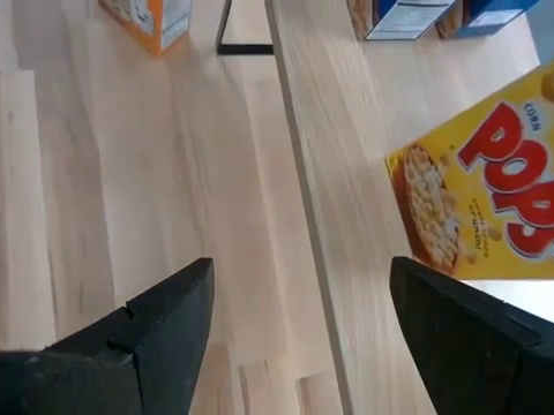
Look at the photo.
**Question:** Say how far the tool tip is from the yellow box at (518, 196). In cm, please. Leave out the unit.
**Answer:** 9.1

